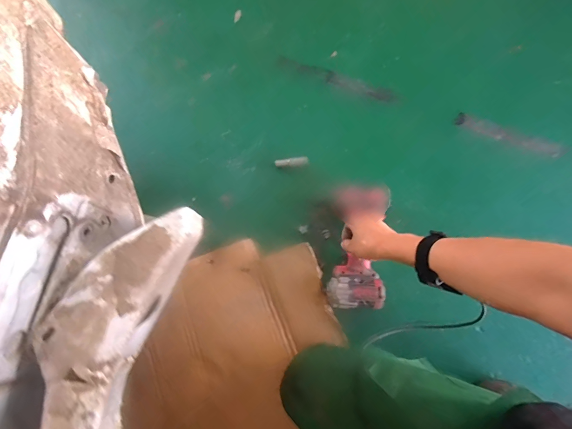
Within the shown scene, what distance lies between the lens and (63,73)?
0.316 metres

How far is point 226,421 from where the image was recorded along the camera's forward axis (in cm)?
67.4

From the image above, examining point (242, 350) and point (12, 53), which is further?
point (242, 350)

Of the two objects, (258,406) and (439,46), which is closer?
(258,406)

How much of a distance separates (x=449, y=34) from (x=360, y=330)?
0.973m

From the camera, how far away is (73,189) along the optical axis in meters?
0.285

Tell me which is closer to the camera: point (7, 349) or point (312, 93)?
point (7, 349)

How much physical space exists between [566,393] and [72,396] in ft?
2.708

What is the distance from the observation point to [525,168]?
83.4cm

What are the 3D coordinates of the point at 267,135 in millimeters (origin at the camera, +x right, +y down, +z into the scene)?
(-48, -204, 869)

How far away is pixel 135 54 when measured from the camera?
959mm

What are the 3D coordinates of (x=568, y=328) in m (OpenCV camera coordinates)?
(0.276, 0.111, 0.327)

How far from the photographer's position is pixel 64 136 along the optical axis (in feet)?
0.952

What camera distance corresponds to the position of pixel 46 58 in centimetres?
29.4

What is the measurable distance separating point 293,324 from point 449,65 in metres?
0.985

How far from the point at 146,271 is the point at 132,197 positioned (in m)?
0.129

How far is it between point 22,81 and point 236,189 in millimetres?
639

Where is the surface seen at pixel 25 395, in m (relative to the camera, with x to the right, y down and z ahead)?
(-0.213, 0.148, 0.274)

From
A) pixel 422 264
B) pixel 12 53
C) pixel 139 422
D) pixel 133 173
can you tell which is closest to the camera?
pixel 12 53

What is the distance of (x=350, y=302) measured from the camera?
67.6 centimetres

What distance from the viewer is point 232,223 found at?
87.5 cm

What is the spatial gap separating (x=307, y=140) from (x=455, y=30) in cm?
65.3

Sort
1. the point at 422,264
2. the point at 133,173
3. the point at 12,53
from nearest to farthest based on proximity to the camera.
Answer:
the point at 12,53 → the point at 422,264 → the point at 133,173
